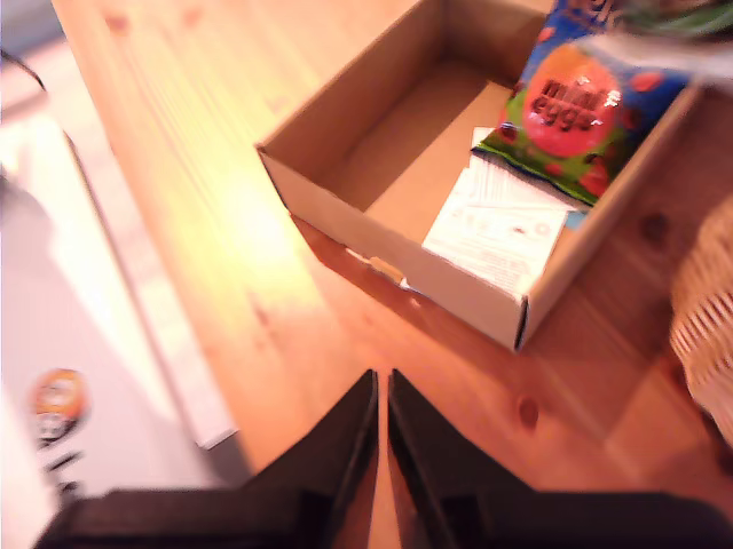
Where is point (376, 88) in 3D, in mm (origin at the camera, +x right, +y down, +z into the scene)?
(2, -141, 388)

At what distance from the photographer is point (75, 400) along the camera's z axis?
318mm

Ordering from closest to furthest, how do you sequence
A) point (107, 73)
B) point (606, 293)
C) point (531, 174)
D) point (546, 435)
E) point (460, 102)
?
point (546, 435)
point (606, 293)
point (531, 174)
point (460, 102)
point (107, 73)

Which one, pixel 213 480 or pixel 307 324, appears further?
pixel 307 324

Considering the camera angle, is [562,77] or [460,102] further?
[460,102]

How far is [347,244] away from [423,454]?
0.271 metres

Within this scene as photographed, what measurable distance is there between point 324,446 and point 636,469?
0.801ft

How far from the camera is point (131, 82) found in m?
0.486

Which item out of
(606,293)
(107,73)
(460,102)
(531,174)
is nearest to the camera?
(606,293)

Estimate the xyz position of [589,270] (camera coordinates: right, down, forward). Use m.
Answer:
(0.137, -0.004, 0.331)

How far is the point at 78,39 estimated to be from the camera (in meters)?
0.533

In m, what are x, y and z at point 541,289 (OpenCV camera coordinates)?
(0.084, 0.006, 0.262)

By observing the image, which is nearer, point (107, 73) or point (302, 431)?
point (302, 431)

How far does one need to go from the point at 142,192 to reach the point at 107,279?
8.4 cm

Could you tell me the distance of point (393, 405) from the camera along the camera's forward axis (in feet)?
0.357

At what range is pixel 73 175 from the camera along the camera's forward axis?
0.428m

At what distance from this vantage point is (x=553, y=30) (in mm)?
342

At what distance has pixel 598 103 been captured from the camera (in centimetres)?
32.8

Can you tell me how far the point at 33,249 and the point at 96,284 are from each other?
6.7 centimetres

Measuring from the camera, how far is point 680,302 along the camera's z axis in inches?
10.60

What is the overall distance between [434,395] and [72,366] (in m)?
0.229

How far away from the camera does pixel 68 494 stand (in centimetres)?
28.9

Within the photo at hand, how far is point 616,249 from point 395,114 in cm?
19.9
